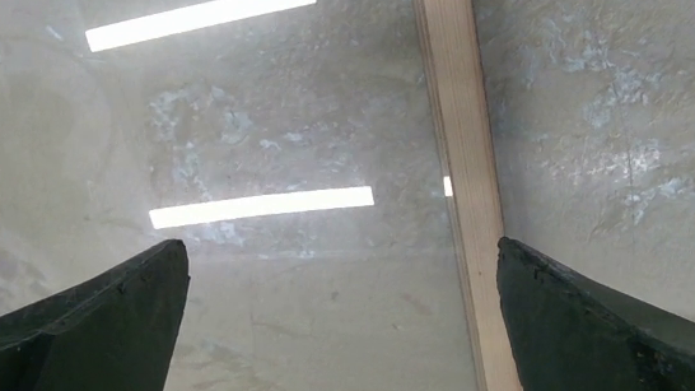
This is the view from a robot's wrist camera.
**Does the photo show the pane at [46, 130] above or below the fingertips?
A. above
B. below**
A. above

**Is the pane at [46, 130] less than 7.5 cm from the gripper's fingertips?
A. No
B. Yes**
A. No

